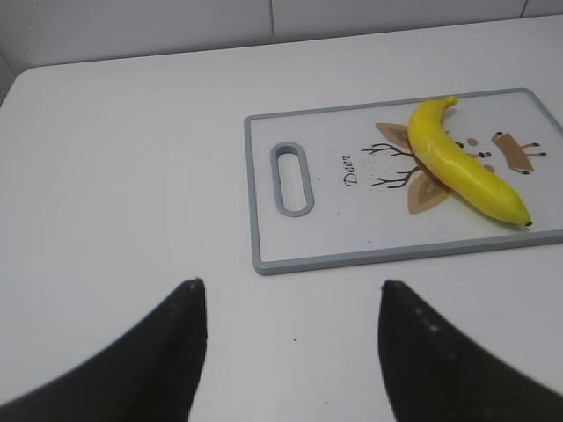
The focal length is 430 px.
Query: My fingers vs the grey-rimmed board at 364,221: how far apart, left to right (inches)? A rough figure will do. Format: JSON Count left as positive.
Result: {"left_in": -3}
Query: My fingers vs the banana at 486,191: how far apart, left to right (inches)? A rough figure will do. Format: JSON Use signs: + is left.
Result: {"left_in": -7}
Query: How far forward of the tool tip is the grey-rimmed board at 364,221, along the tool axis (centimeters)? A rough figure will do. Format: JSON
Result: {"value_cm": 29}
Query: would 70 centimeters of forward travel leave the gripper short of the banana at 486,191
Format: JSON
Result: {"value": false}
